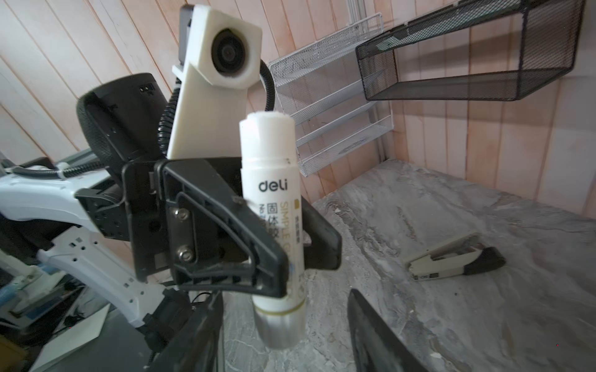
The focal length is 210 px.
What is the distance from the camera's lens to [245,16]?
58.1 cm

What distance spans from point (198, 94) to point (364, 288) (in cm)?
44.4

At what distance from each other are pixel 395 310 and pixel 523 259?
9.04 inches

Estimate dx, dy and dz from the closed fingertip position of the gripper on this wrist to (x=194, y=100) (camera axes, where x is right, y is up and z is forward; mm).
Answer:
(-51, 95, 26)

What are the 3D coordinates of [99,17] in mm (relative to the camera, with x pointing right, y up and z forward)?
(-442, 373, 500)

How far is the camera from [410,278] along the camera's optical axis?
15.77 inches

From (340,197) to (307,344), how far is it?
0.428 metres

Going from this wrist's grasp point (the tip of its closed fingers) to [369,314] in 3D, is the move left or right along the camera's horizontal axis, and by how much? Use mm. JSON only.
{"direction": "right", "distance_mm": 32}

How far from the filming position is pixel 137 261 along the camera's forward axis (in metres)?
0.117

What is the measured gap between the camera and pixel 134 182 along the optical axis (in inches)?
4.41

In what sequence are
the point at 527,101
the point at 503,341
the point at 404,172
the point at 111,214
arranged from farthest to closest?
the point at 404,172 → the point at 527,101 → the point at 503,341 → the point at 111,214

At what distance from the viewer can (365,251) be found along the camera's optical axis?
49.1 centimetres

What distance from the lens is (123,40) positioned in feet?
1.720

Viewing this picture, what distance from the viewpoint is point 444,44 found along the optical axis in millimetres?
487

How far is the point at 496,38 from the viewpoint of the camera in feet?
1.319

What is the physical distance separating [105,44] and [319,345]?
2.607 feet

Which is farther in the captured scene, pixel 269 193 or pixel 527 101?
pixel 527 101

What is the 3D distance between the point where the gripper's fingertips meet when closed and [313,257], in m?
0.024

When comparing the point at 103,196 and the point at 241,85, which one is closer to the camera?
the point at 241,85

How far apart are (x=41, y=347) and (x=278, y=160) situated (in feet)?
3.642

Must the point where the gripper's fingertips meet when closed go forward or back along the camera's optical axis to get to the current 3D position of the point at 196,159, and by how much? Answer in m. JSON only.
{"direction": "forward", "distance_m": 0.020}

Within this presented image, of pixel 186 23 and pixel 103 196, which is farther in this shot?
pixel 103 196

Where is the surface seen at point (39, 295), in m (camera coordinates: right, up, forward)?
(-1.065, -0.464, 0.907)

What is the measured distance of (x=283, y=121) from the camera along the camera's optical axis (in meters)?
0.082

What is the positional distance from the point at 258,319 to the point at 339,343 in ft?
1.178

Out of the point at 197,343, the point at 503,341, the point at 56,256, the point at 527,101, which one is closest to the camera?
the point at 197,343

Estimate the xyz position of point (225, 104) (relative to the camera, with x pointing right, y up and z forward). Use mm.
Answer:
(-36, 46, 131)
